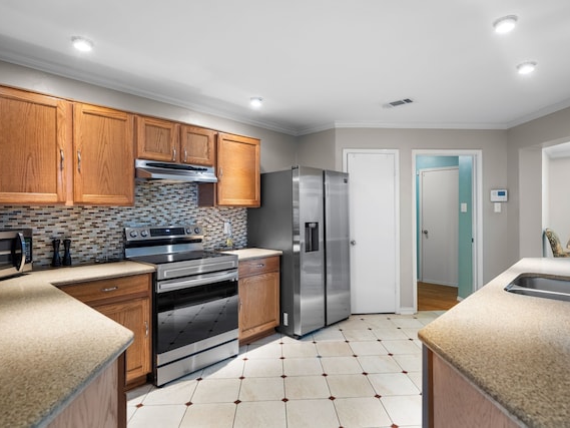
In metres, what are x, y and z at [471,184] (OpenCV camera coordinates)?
(2.49, -0.39, 4.22)

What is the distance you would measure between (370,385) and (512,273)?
1271 mm

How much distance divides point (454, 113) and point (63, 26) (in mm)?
3599

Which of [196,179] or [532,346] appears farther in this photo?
[196,179]

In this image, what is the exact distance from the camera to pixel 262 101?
329 cm

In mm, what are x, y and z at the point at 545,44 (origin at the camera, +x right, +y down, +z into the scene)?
(1755, -1140, 2108)

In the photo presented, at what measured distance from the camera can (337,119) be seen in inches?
152

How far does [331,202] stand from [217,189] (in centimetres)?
124

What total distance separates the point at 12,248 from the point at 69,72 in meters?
1.35

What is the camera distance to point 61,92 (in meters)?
2.51

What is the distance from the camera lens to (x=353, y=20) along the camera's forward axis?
1892 millimetres

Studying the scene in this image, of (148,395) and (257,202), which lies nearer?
(148,395)

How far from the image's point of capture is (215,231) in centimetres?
359

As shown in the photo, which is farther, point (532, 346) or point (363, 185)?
point (363, 185)

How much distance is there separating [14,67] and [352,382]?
3.30 meters

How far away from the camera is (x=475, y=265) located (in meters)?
4.05

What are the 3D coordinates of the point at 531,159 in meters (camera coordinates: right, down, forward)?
(2.95, -0.65, 3.76)

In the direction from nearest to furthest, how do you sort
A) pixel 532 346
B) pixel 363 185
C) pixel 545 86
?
pixel 532 346
pixel 545 86
pixel 363 185

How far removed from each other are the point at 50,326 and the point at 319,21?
199 cm

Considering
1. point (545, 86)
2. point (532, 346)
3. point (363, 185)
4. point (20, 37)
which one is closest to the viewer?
point (532, 346)

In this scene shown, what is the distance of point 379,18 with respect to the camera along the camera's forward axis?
1.87 metres

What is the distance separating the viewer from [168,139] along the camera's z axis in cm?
294

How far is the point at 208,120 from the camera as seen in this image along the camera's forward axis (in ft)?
11.2
